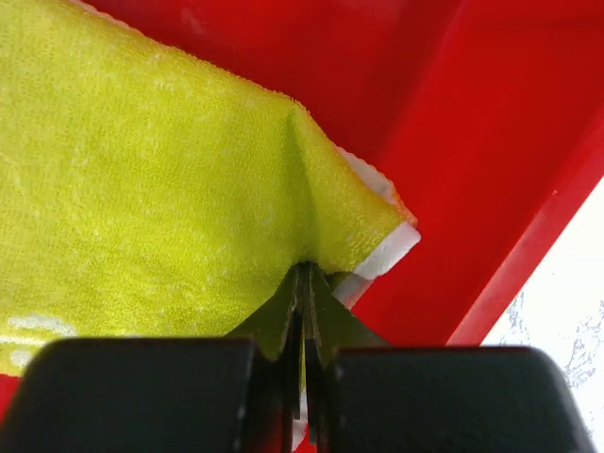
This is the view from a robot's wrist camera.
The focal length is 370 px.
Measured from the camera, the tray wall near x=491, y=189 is 10.5 cm away.
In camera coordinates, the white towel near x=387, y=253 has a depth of 11.9 cm.
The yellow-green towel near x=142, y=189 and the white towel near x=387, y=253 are 8.4 cm apart.
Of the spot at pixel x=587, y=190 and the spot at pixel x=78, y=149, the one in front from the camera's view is the spot at pixel x=587, y=190.
